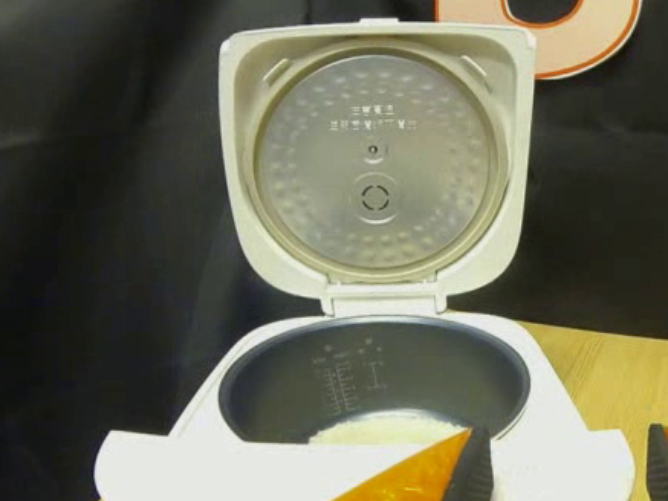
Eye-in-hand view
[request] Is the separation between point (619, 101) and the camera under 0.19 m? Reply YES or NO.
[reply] NO
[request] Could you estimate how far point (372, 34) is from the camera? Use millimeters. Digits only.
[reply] 323
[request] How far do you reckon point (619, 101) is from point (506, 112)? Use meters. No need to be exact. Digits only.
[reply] 0.20
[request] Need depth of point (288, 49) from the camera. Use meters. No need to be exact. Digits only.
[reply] 0.34
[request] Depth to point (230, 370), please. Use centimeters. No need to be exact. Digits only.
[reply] 32
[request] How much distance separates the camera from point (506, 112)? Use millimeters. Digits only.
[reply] 330
